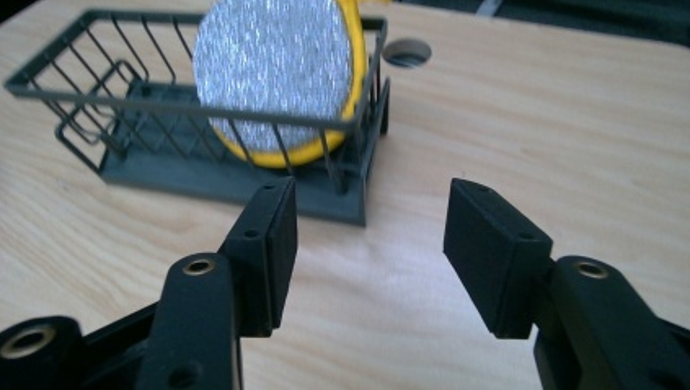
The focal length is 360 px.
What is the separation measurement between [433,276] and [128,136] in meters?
0.266

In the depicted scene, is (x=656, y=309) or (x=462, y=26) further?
(x=462, y=26)

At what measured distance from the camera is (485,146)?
284 mm

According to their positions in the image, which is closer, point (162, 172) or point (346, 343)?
point (346, 343)

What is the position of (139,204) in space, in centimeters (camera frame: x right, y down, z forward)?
(-16.8, 0.8, 28.7)

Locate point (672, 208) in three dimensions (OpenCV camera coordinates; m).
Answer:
(0.222, 0.009, 0.240)

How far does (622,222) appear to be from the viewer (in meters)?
0.237

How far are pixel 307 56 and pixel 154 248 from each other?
0.589 ft

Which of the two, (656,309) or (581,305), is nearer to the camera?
(581,305)

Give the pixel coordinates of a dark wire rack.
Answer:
(121, 121)

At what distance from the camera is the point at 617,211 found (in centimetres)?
24.2

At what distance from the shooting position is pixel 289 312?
226mm

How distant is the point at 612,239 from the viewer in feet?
0.759

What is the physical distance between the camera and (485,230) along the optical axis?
0.084 metres

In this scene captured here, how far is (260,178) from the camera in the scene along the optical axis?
0.263m

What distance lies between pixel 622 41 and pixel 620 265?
0.240 meters

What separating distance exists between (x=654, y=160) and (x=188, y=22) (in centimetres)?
35.5

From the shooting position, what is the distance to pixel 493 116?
0.986 ft
